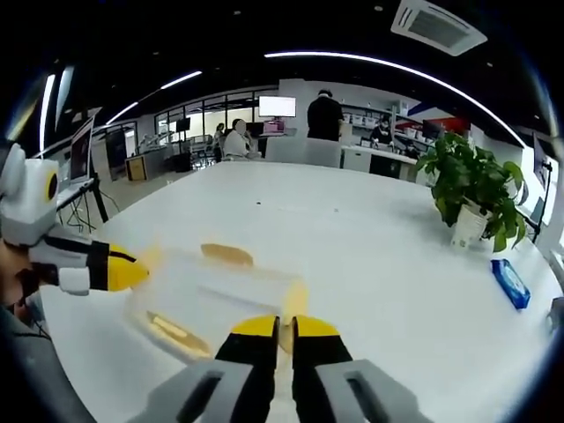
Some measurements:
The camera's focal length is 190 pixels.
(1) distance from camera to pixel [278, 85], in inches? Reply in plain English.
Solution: Seen from the camera, pixel [278, 85] lies at a depth of 155.3 inches.
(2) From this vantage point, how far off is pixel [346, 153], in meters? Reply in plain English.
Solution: Along the camera's viewing axis, pixel [346, 153] is 2.424 meters out.
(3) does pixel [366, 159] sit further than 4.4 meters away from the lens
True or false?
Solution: false
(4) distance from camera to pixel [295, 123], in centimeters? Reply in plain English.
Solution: From where the picture was taken, pixel [295, 123] is about 416.9 centimeters away.
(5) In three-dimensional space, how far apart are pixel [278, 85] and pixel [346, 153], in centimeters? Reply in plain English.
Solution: The distance from pixel [278, 85] to pixel [346, 153] is 330.3 centimeters.
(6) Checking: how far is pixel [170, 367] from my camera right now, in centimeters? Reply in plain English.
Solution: The camera is separated from pixel [170, 367] by 13.0 centimeters.
